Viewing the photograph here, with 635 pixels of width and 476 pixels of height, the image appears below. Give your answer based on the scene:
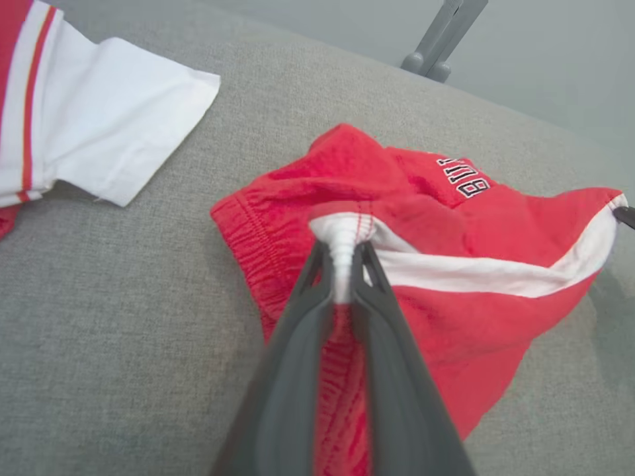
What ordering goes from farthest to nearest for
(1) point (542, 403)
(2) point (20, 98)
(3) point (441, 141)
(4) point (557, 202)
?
1. (3) point (441, 141)
2. (4) point (557, 202)
3. (1) point (542, 403)
4. (2) point (20, 98)

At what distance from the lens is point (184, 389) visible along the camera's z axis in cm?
15.4

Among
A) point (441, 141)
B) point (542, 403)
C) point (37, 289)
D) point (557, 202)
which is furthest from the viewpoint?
point (441, 141)

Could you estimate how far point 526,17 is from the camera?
1.837 ft

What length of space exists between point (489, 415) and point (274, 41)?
0.345 meters

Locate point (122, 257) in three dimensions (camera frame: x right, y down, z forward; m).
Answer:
(-0.100, 0.010, 0.168)

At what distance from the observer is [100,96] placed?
0.194 metres

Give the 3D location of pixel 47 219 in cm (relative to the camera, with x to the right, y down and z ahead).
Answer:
(-13.7, -1.0, 16.5)

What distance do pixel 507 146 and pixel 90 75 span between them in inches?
14.64

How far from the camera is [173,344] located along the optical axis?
0.524ft

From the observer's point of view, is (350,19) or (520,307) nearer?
(520,307)

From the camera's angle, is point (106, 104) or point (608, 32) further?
point (608, 32)

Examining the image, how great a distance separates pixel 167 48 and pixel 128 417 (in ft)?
0.819

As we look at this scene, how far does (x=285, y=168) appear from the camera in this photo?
7.03 inches

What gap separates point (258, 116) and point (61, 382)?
7.56 inches

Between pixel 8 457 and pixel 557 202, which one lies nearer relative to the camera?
pixel 8 457

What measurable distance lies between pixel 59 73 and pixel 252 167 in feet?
0.426

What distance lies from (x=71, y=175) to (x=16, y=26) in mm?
114

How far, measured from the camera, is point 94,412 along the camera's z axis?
14.2 cm

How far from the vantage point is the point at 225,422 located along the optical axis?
154mm

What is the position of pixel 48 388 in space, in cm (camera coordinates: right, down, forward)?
(-11.5, 6.5, 14.0)

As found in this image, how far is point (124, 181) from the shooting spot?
0.173m

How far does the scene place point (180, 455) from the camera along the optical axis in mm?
145
